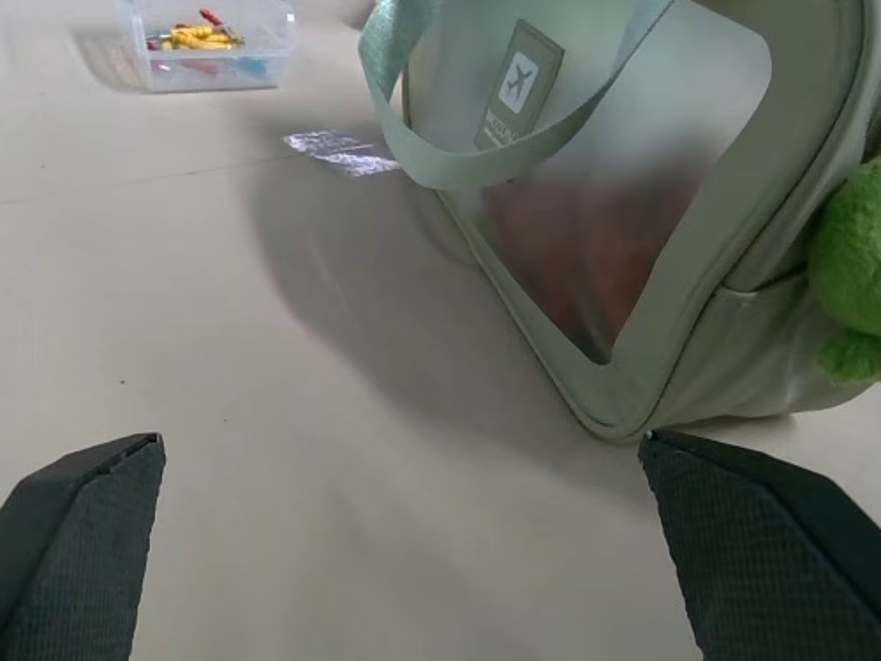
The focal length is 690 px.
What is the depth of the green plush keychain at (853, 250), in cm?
17.1
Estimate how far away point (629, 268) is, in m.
0.206
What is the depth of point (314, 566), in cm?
18.0
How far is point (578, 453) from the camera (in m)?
0.226
